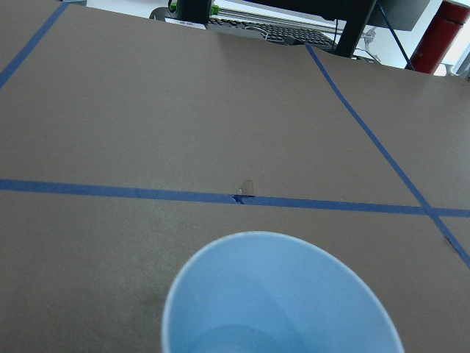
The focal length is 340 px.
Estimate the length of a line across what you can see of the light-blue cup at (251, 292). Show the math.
Real span ~ 7.9 cm
Edge pixels: (169, 292), (371, 292)
Span in pixels = 371 - 169 = 202 px
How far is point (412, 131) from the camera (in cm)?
45.1
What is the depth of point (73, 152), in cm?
26.5
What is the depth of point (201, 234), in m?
0.234
